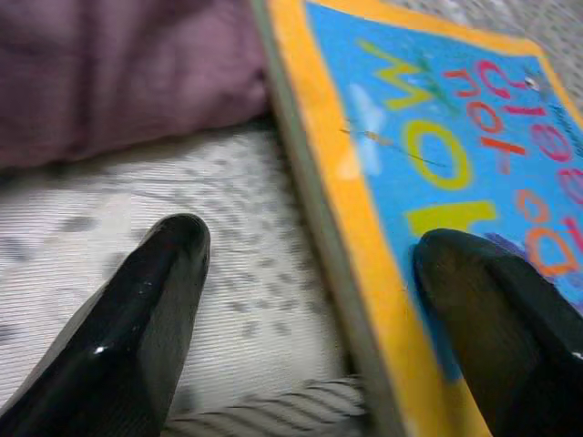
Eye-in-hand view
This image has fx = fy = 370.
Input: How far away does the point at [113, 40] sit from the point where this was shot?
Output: 3.1 inches.
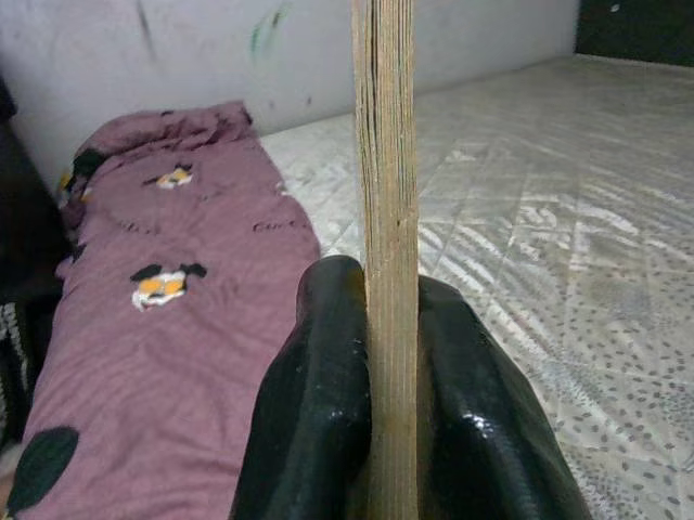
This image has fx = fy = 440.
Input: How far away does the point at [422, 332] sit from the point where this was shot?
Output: 2.8 inches.
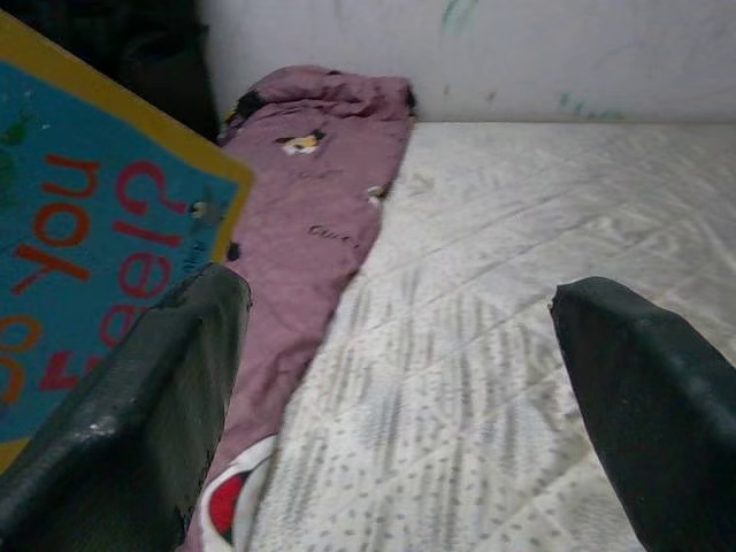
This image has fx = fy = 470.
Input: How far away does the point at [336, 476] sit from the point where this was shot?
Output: 18.6 inches.
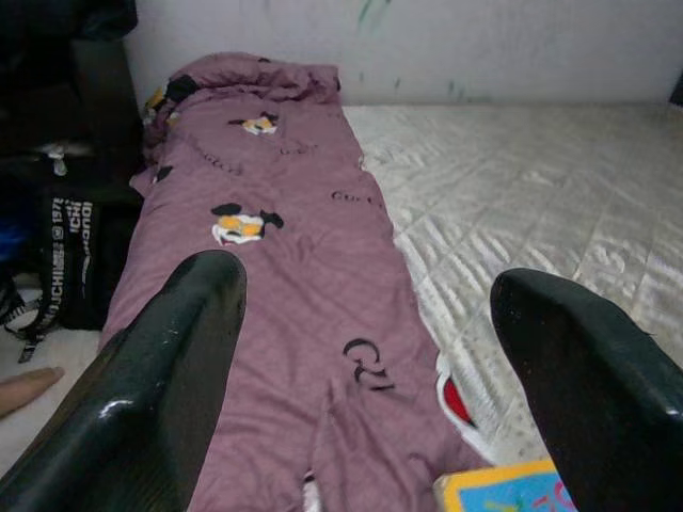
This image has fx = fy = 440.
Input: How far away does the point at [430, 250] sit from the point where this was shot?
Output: 30.0 inches.
